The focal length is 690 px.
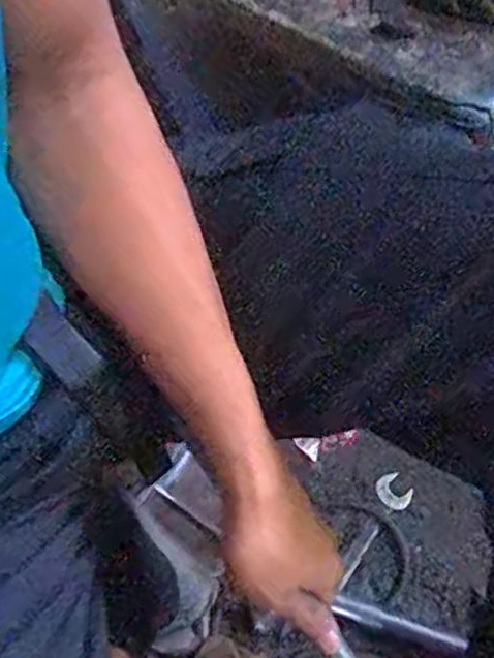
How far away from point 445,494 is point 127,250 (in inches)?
23.38

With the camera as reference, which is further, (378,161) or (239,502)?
(378,161)

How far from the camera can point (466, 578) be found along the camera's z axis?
0.773 meters

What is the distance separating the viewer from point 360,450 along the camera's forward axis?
2.844ft

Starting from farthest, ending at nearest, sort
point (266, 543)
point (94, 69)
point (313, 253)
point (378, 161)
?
point (313, 253), point (378, 161), point (266, 543), point (94, 69)

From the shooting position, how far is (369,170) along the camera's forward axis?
2.374 ft

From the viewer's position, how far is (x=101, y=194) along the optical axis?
1.141ft

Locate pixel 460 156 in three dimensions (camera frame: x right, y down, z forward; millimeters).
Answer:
(209, -166, 670)

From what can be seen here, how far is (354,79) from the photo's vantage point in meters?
0.663

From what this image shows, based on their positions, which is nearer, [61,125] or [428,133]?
[61,125]

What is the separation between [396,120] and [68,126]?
1.386ft

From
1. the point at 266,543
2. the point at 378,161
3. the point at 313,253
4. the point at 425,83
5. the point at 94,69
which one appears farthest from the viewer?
the point at 313,253

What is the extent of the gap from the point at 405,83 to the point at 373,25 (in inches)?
2.67

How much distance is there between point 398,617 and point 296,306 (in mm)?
384

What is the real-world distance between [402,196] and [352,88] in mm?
122

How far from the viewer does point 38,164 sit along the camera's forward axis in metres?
0.346

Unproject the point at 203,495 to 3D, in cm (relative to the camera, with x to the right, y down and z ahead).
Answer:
(-4.6, 18.1, 74.1)

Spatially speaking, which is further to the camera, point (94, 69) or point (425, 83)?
point (425, 83)

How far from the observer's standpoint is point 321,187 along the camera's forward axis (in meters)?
0.769

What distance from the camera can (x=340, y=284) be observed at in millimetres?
809

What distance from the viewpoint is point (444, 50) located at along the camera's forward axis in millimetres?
635

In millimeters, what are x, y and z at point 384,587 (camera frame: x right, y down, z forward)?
(168, 314, 809)

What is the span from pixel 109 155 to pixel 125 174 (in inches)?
0.44
